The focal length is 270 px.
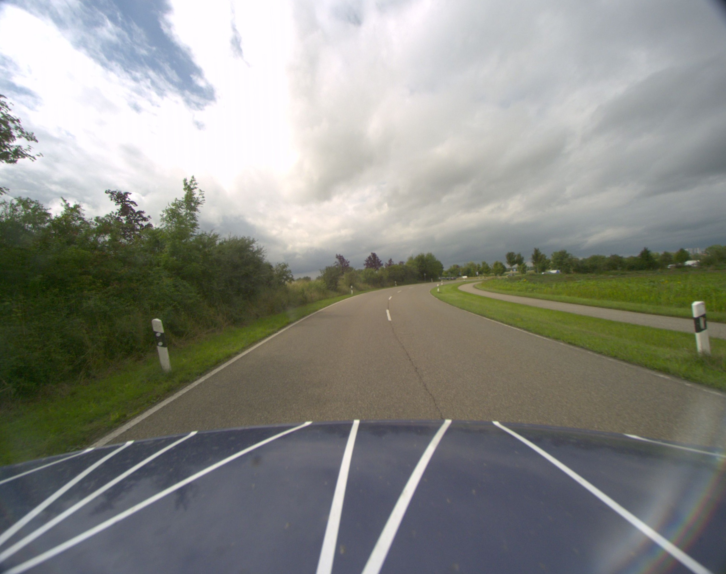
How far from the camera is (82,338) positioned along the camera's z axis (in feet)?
16.2

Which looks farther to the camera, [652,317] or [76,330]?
[652,317]

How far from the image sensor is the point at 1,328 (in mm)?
4617

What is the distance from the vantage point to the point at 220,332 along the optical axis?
29.8ft

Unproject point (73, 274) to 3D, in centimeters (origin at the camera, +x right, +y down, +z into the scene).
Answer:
(-648, -28, 588)

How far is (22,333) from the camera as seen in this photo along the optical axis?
4500 mm

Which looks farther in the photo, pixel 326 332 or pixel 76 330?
pixel 326 332

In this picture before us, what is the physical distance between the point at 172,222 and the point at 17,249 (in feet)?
12.6

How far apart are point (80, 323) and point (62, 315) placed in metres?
0.32

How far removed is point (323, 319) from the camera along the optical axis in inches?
481

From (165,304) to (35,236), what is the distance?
10.5ft

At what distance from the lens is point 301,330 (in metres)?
9.46

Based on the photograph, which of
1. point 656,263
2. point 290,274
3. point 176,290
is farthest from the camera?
point 656,263

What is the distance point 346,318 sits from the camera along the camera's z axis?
1225 cm

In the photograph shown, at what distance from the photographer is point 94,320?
5.37 meters

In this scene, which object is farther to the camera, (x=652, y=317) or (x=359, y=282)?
(x=359, y=282)

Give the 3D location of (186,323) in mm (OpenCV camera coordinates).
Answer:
(-5510, 1116, 8283)

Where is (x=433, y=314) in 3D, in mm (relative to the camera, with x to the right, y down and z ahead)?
(3565, 1389, 13890)

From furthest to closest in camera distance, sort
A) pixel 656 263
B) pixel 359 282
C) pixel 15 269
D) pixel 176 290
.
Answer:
pixel 656 263
pixel 359 282
pixel 176 290
pixel 15 269

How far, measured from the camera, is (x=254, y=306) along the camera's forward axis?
13.2 m

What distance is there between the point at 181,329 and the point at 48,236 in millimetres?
3657

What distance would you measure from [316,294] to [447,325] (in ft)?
50.7

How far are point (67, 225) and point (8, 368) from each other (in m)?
4.53
